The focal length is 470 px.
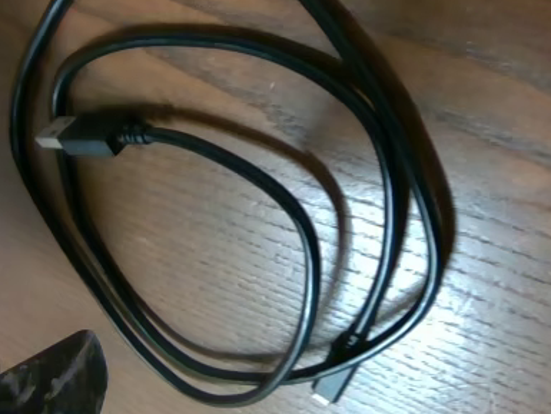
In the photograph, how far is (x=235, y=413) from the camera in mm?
190

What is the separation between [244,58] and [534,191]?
8.0 cm

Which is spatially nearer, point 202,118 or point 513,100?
point 513,100

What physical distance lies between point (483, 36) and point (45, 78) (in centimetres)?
14.0

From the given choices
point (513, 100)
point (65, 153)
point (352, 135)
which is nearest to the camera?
point (513, 100)

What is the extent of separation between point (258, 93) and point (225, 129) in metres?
0.02

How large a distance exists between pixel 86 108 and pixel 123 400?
140 millimetres

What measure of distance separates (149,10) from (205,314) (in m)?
0.10

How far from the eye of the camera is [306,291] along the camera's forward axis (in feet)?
0.45

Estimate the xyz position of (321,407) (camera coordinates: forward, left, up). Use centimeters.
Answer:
(16.4, -1.7, -7.1)

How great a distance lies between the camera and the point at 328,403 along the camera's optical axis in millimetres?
155

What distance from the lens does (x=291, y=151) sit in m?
0.13

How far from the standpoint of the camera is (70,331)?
22.3cm

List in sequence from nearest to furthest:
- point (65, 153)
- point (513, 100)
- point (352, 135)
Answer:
point (513, 100), point (352, 135), point (65, 153)

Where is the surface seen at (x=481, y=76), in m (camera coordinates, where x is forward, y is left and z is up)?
(0.097, -0.045, 0.028)

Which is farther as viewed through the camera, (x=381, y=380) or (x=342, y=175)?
(x=381, y=380)

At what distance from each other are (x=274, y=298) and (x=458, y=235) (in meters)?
0.07

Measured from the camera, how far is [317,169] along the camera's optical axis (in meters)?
0.13

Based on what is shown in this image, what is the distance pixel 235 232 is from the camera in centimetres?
15.0

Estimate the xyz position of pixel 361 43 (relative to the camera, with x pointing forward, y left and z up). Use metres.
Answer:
(0.107, -0.020, 0.038)

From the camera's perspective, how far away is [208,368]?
0.582ft

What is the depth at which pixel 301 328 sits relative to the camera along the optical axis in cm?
14.2
